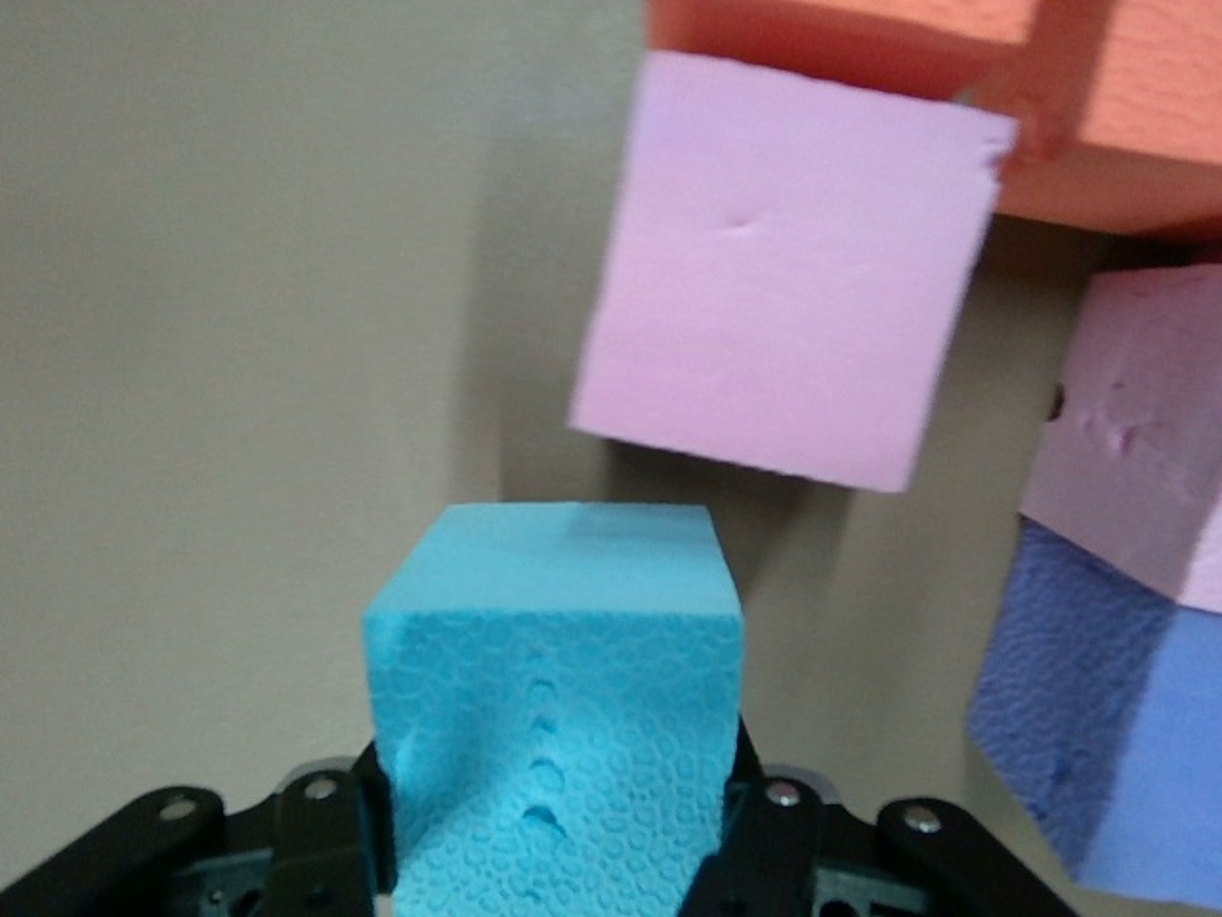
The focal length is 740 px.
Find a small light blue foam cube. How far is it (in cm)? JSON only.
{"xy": [548, 717], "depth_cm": 11.6}
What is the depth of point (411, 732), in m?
0.117
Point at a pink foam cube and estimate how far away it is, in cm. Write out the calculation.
Position in the image: (785, 268)
Opposite edges: (752, 466), (832, 85)
Size in pixels = √((832 - 752)² + (466 - 85)²) = 389 px
Real size ≈ 6.2 cm
Depth = focal length · real size / size in pixels = 740 · 6.2 / 389 = 11.8 cm
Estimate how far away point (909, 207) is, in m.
0.118
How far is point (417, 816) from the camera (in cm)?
12.0
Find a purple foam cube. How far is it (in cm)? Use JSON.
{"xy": [1142, 430], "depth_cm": 14.9}
